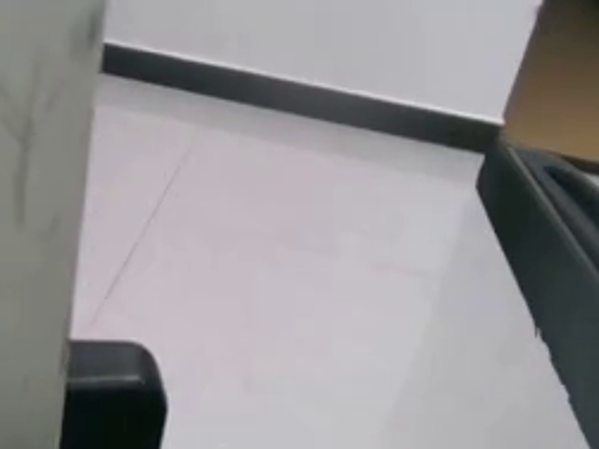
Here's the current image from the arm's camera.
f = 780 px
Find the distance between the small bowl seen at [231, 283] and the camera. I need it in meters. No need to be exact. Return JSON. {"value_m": null}
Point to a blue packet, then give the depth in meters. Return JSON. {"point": null, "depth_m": null}
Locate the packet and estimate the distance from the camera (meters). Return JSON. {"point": null, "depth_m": null}
If I drew a straight line from the spot at [286, 8] to the spot at [229, 86], how long would it be? I need it in meters. No need to be exact. Return JSON. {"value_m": 0.2}
